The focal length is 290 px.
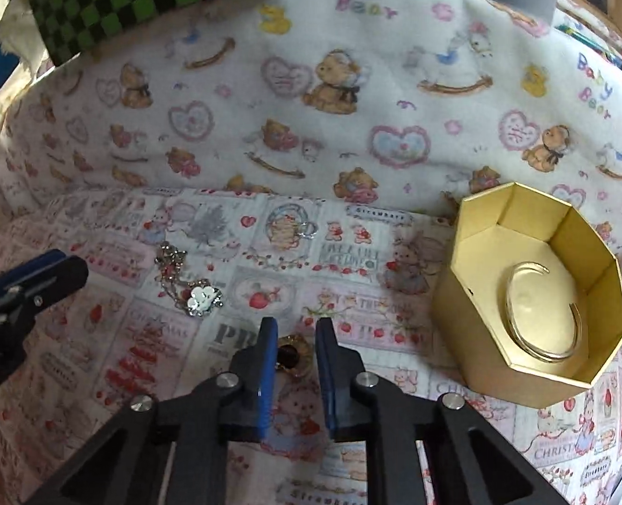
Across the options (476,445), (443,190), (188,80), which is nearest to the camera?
(476,445)

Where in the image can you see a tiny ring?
(307, 229)

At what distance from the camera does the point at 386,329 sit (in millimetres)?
136

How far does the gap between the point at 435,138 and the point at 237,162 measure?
129 millimetres

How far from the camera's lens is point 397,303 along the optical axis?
0.145m

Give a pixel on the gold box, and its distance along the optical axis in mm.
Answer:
(474, 311), 101 mm

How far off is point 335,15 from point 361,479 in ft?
0.673

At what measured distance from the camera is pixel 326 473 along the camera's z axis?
94mm

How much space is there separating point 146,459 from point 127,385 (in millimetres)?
98

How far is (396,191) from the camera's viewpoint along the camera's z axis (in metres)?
0.175

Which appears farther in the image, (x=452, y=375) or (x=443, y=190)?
(x=443, y=190)

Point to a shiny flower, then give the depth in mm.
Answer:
[202, 301], 144 mm

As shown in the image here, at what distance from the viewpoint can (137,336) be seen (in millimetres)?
137

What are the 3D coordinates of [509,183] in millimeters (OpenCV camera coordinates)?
(124, -42, 141)

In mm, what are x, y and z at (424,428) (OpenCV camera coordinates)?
(32, 49, 64)

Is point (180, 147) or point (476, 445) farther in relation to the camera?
point (180, 147)

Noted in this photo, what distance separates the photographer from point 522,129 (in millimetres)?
114

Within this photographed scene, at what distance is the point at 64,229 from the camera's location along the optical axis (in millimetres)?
196

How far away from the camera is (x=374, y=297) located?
148 millimetres

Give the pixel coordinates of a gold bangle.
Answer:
(544, 306)

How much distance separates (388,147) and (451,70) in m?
0.059
